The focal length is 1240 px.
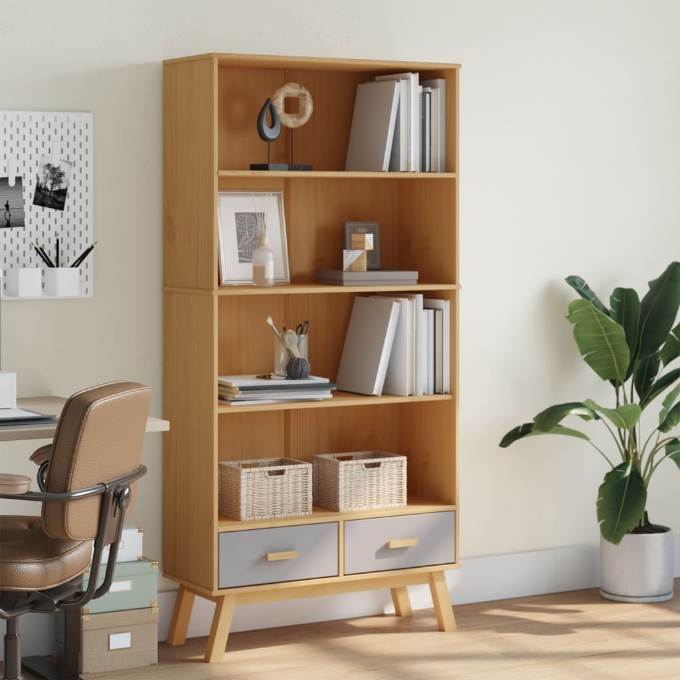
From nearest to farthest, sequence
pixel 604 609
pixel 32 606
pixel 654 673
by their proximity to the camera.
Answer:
pixel 32 606, pixel 654 673, pixel 604 609

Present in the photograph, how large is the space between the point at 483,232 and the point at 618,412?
86 centimetres

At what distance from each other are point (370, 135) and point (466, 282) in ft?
2.53

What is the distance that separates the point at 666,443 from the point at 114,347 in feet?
7.14

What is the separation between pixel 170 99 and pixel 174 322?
0.74 m

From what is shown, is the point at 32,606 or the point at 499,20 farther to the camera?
the point at 499,20

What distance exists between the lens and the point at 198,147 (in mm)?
3918

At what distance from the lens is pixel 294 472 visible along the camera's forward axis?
411 cm

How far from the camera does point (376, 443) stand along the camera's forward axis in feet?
15.1

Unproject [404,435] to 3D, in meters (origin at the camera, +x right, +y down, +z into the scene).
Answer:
(0.24, 0.36, 4.60)

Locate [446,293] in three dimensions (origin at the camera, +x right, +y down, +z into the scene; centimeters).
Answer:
(37, -16, 430)

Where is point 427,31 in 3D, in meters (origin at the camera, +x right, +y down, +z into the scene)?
(0.32, -1.13, 4.54)

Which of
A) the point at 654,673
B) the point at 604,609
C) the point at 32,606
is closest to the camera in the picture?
the point at 32,606

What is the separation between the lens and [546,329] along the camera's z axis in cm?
488

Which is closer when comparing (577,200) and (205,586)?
(205,586)

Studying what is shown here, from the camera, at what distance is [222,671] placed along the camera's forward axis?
3908mm

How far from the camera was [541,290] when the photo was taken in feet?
15.9

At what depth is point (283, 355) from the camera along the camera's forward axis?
4.16m

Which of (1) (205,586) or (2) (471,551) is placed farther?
(2) (471,551)

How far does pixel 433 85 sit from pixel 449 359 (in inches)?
37.2

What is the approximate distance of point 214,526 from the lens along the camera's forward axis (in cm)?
392

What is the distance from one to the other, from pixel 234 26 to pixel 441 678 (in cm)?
226

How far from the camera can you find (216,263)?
387cm
